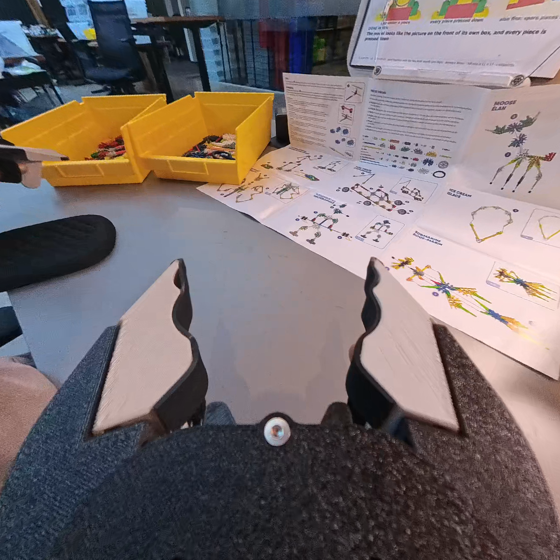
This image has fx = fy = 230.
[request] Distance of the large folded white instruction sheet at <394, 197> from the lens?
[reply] Approximately 426 mm.
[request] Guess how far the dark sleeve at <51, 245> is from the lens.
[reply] Approximately 332 mm.
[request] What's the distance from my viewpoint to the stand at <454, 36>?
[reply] Approximately 334 mm.
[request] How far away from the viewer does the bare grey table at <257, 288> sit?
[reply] Approximately 294 mm.
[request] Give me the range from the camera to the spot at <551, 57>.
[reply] Approximately 289 mm.
